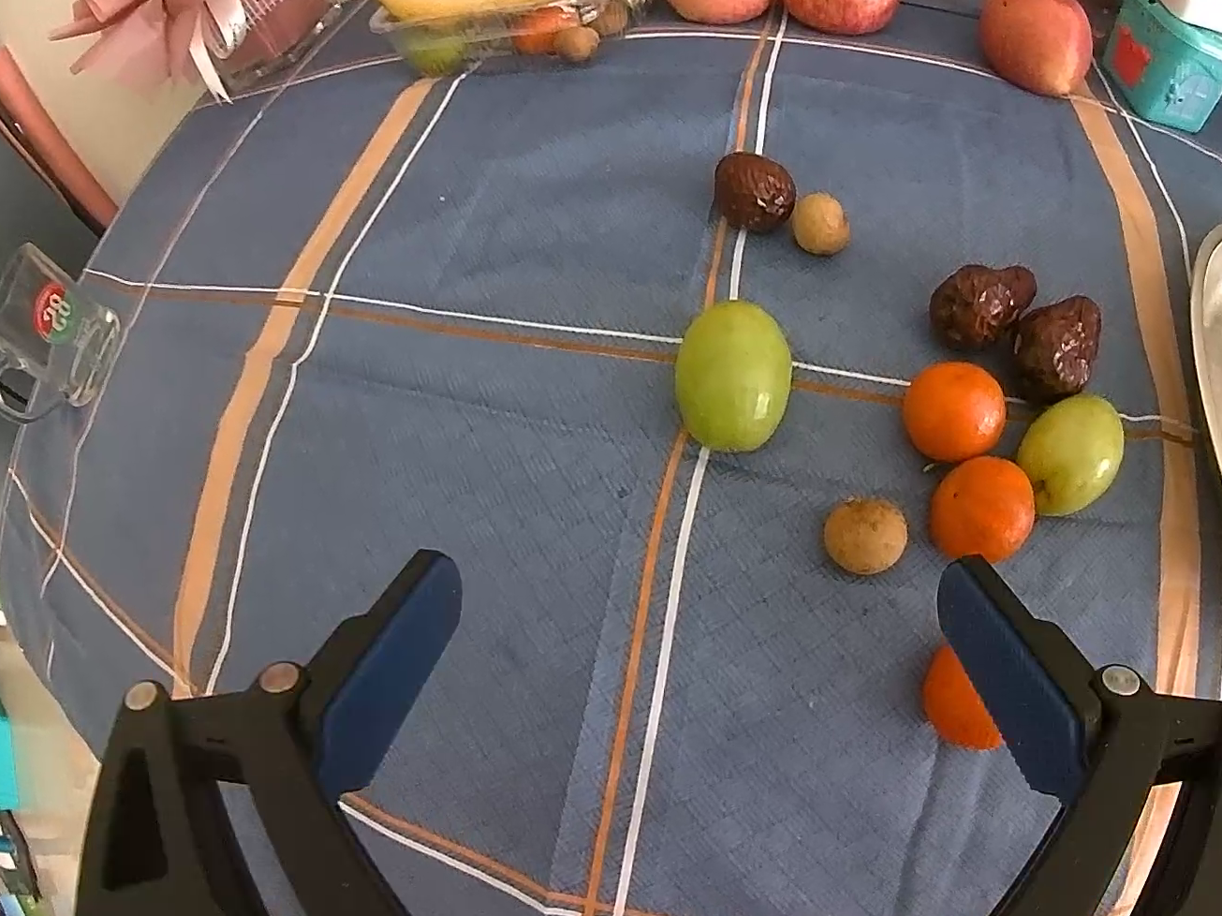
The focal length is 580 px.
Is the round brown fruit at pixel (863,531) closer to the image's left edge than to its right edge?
no

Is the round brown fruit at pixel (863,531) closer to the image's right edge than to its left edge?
yes

